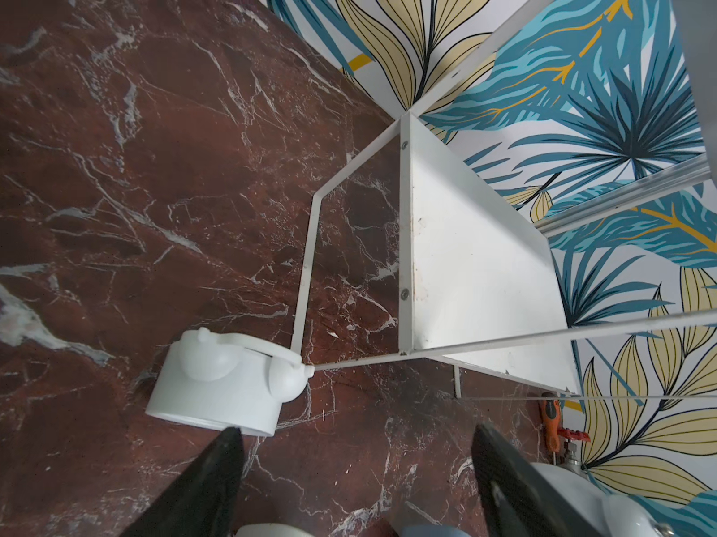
What distance separates the spot at pixel (438, 34) from the camera? Give it in cm. Digits only. 48.2
How far away from the viewer does the spot at pixel (590, 19) sit? Give it in cm. Digits only. 45.7
Is the spot at pixel (294, 260) less than 20 centimeters out from the lens? Write 1 for yes and 0 for no. 0
Along the viewing direction, how far away is the spot at pixel (48, 111)? Give it in cm. Digits only. 23.5
Where along the depth axis is the spot at pixel (545, 396), counting from the camera? Give it in cm. Digits only. 63.0
